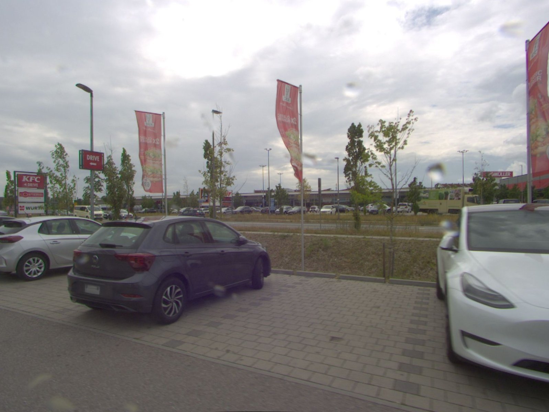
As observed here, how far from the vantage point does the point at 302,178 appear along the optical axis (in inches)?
550

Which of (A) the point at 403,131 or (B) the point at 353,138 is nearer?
(A) the point at 403,131

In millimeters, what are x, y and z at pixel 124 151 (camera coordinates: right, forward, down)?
(-14364, 31506, -5032)

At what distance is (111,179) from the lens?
17.2m

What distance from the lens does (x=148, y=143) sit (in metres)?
16.6

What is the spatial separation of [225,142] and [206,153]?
11.7 meters

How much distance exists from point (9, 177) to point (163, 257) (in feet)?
197

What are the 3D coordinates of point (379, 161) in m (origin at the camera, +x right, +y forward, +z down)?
(3.56, 11.77, -1.44)

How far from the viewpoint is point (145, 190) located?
1644 centimetres

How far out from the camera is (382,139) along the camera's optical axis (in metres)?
11.8

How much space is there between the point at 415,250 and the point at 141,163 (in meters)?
13.0

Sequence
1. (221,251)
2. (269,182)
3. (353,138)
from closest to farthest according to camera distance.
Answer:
(221,251), (353,138), (269,182)

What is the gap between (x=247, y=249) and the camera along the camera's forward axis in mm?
6321

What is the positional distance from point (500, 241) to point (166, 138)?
15.7m

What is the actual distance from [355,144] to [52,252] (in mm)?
16943

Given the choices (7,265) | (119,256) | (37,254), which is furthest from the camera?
(37,254)

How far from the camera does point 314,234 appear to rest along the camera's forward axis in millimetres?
20050

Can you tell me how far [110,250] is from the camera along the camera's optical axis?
169 inches

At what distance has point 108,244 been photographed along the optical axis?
441 centimetres

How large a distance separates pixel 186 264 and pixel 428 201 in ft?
155

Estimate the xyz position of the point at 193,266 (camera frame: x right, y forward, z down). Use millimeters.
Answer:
(-1200, 4873, 856)

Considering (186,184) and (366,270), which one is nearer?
(366,270)

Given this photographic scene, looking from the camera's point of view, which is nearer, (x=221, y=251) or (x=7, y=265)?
(x=221, y=251)
